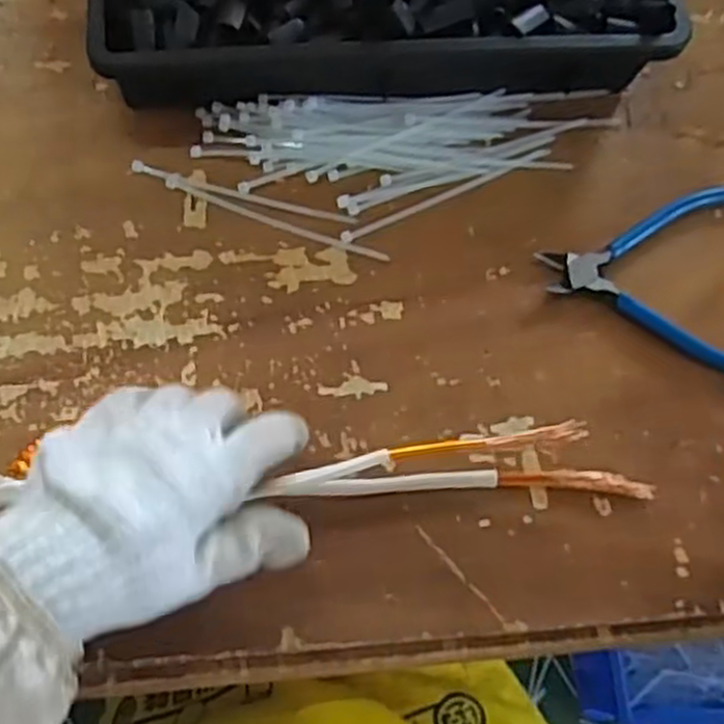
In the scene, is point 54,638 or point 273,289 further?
point 273,289

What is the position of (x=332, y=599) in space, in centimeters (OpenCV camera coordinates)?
(-1.6, 12.5, 43.7)

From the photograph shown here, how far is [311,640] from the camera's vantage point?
1.414 ft

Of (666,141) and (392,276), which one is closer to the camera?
(392,276)

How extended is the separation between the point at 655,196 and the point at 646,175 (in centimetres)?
1.6

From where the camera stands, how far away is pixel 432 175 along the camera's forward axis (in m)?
0.524

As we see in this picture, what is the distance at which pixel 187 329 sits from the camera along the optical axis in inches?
18.65

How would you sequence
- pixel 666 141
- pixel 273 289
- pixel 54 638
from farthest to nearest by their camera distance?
pixel 666 141, pixel 273 289, pixel 54 638

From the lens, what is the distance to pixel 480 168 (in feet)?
1.735

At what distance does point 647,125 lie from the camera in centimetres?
55.8

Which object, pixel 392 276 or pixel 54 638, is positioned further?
pixel 392 276

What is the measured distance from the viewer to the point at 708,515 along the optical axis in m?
0.476

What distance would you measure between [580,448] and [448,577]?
10.7 centimetres

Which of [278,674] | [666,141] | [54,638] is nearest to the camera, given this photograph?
[54,638]

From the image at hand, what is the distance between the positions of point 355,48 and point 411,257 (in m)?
0.133

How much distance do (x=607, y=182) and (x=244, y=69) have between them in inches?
9.70

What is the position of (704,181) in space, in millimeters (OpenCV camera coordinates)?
(224, -120, 551)

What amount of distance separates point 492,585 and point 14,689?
251 millimetres

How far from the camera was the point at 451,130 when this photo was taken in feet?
1.754

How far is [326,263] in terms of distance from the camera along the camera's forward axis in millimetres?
498

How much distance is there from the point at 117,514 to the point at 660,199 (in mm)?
404

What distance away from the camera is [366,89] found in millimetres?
514

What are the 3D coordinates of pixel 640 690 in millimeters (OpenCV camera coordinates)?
(361, 428, 1141)
